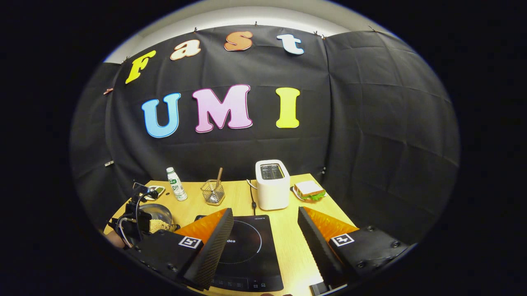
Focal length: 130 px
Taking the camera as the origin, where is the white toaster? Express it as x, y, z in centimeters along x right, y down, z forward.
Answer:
[3.4, 11.5, 49.2]
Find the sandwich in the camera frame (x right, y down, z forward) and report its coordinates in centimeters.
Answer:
[19.2, 19.6, 54.0]
